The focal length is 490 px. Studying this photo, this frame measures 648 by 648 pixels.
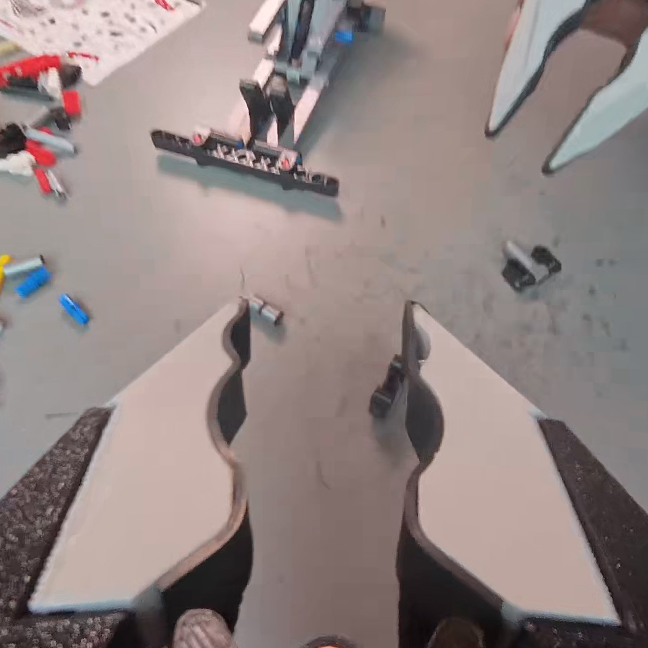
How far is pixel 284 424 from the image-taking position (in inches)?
7.64

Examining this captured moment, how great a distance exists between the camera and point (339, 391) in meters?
0.203

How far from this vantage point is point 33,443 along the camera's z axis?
18.8 cm

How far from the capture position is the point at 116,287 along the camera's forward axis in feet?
0.746

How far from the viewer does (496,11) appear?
1.179ft

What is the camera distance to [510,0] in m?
0.367

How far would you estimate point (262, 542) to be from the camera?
17.0cm

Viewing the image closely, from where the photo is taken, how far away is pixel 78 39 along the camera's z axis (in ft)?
1.078

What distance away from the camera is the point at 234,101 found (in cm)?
30.1
